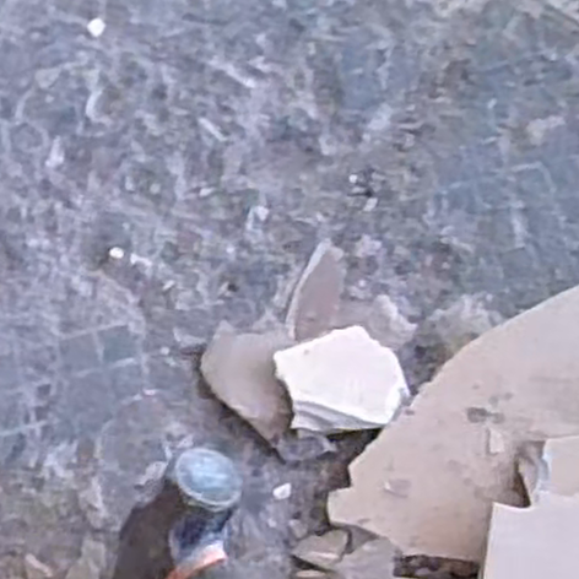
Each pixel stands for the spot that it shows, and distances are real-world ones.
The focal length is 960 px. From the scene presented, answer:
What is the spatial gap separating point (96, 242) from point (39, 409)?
10.1cm

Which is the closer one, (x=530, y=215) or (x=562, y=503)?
(x=562, y=503)

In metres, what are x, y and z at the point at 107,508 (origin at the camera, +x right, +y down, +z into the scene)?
(-0.102, 0.123, 0.536)

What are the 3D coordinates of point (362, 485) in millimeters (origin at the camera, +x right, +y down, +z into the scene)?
(41, 109, 526)

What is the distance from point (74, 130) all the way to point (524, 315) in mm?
282

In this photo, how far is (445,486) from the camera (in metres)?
0.527

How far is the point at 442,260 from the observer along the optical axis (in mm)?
564

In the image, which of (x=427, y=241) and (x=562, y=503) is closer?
(x=562, y=503)

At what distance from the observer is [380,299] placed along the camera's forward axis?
0.558 metres

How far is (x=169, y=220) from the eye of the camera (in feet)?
1.865

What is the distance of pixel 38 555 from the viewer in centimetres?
53.5

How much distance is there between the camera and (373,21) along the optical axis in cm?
58.5

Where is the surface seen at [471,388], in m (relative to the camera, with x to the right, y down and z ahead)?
(0.103, 0.056, 0.533)

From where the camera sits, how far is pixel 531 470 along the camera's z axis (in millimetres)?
515

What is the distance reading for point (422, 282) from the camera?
1.843 ft

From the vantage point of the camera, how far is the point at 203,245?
56.5cm

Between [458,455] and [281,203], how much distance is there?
0.589 ft

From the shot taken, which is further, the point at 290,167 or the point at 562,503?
the point at 290,167

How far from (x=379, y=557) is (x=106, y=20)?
1.149 feet

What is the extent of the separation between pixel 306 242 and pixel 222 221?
50 millimetres

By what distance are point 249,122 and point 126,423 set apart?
0.191m
